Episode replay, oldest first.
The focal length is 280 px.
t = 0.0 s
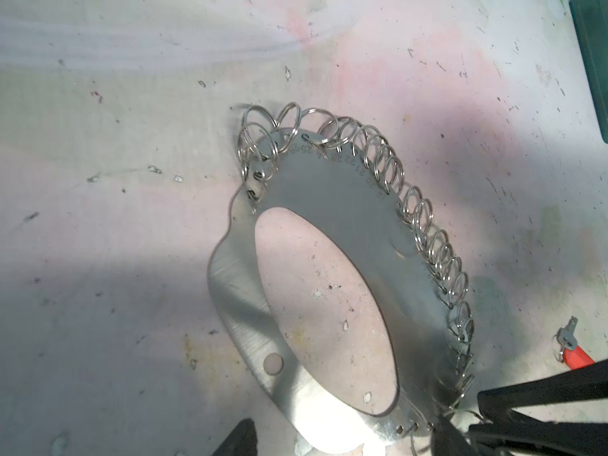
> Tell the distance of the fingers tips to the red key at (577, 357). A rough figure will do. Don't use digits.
Twenty-four centimetres
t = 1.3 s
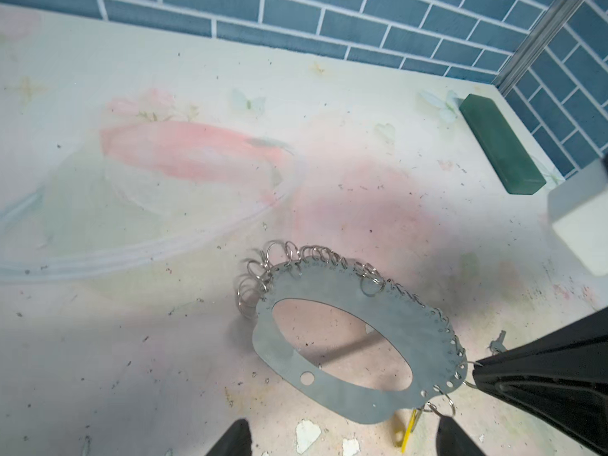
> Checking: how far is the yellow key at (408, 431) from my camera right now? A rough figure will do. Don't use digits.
Twenty-three centimetres
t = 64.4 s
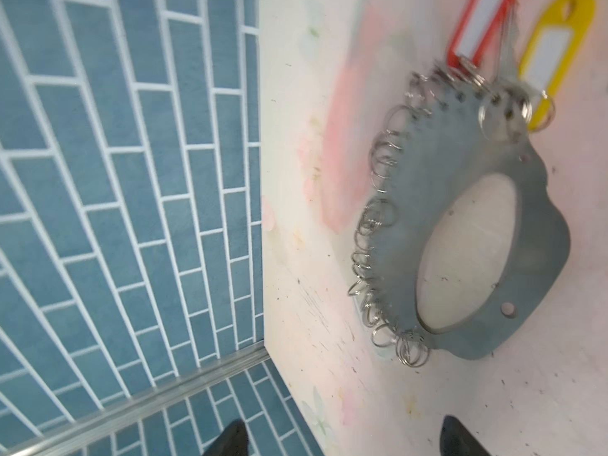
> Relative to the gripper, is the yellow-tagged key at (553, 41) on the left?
No
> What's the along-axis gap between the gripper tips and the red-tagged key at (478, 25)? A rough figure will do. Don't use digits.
Eleven centimetres
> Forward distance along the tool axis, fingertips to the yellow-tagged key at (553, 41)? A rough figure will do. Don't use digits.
Eight centimetres
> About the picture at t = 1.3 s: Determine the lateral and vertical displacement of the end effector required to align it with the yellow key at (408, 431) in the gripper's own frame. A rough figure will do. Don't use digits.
Six centimetres right; thirteen centimetres down
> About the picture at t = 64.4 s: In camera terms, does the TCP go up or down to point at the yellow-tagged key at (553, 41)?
Up
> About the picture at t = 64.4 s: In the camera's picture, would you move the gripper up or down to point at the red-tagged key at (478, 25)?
Up
